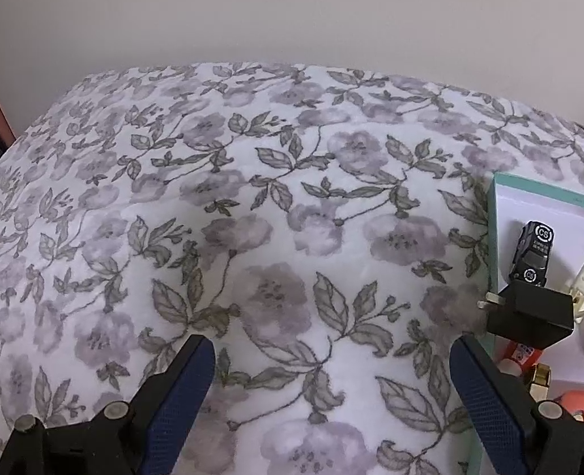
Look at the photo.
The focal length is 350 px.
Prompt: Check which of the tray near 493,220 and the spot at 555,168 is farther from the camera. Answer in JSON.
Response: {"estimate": "spot at 555,168"}

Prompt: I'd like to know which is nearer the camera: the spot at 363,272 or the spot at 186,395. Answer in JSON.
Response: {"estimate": "spot at 186,395"}

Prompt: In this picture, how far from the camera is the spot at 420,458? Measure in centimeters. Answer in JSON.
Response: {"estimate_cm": 19.2}

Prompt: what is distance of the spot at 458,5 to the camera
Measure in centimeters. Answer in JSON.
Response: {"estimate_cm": 37.0}

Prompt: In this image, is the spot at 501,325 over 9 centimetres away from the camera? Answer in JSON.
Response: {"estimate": true}

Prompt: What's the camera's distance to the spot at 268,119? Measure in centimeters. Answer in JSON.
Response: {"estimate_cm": 43.8}

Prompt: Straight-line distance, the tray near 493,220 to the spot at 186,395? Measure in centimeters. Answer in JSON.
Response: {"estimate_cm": 28.3}

